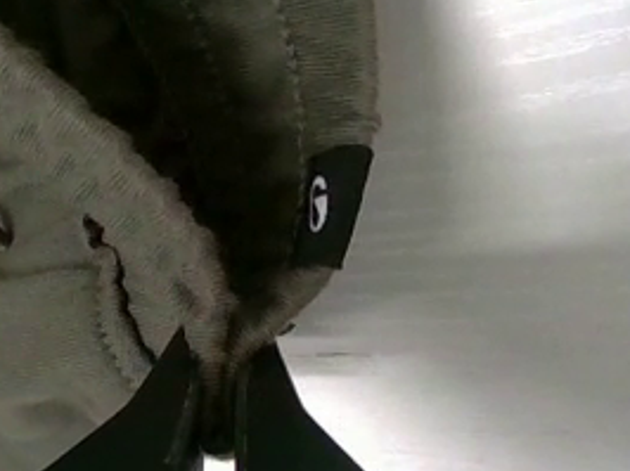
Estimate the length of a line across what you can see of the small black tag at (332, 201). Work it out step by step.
Actual size ≈ 2.0 cm
Edge pixels: (319, 266), (343, 148)
Apparent size = √((343 − 319)² + (266 − 148)²) = 120 px
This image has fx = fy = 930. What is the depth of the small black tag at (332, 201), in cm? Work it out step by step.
Depth = focal length × actual size ÷ apparent size = 930 × 2.0 ÷ 120 = 15.5 cm
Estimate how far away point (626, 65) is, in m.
0.129
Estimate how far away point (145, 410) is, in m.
0.106
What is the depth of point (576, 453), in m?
0.168
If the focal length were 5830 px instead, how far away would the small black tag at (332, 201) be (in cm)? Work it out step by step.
Depth = focal length × actual size ÷ apparent size = 5830 × 2.0 ÷ 120 = 97.2 cm
